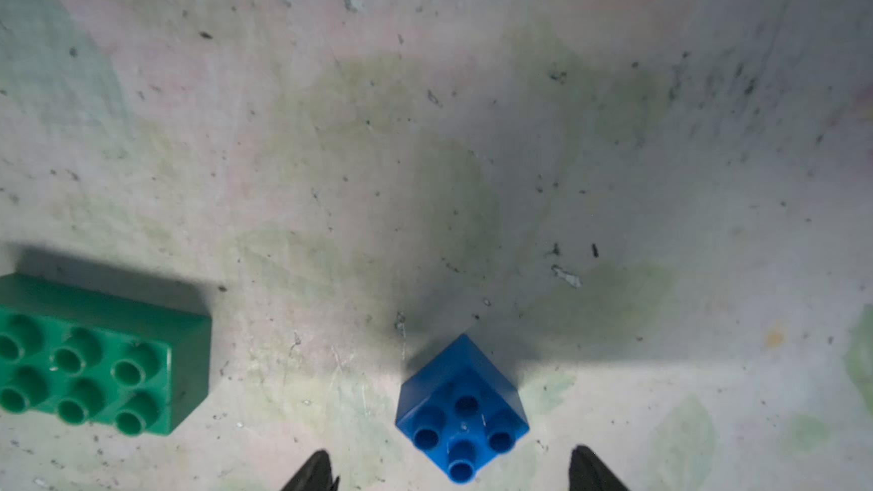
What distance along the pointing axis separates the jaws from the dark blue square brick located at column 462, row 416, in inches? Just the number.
0.5
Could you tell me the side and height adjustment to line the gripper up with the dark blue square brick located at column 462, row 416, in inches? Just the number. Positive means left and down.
(-0.2, -0.1)
